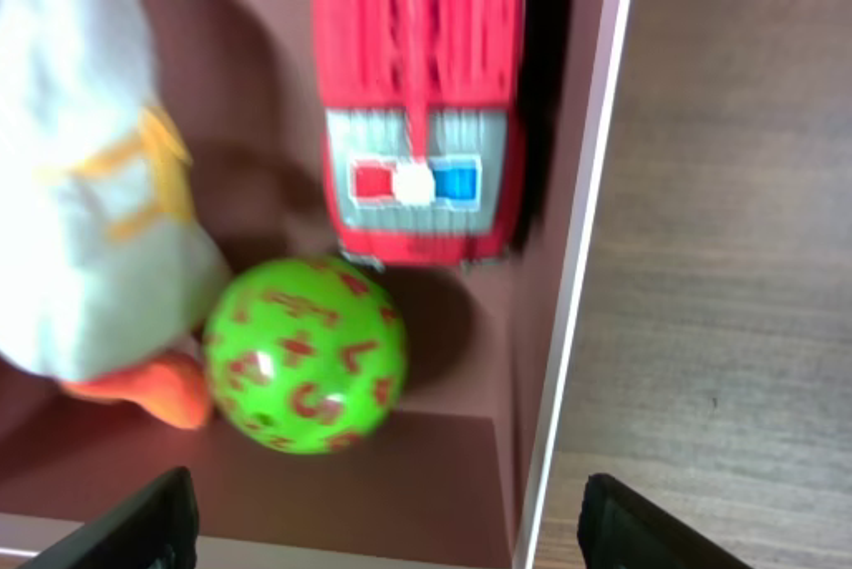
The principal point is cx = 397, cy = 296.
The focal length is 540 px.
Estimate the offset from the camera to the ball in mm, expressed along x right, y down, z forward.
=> (-26, 10, 150)
